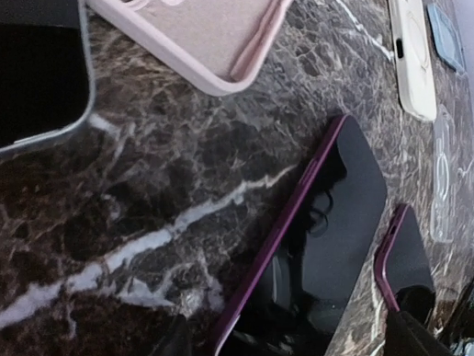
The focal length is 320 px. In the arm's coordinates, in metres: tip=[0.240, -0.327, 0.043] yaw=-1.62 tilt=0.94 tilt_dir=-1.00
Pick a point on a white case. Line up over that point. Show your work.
White case: at (405, 3)
Going straight down, the gripper lands at: (239, 313)
Offset right in the image ~ 0.186 m
Offset up in the image ~ 0.214 m
Image right, in the arm's axes = (cos(yaw), sin(yaw)) = (cos(-1.62), sin(-1.62)) = (-0.049, -0.999)
Image up, in the arm's axes = (-sin(yaw), cos(yaw)) = (0.999, -0.049)
Move = offset right * image right + offset up * image up = 0.186 * (-0.049, -0.999) + 0.214 * (0.999, -0.049) = (0.205, -0.196) m
Target = tip + move = (0.240, -0.327) + (0.205, -0.196) = (0.445, -0.523) m
Distance to move = sqrt(0.205**2 + (-0.196)**2) = 0.284 m
Already lined up (within 0.02 m)? 0.284 >= 0.02, so no
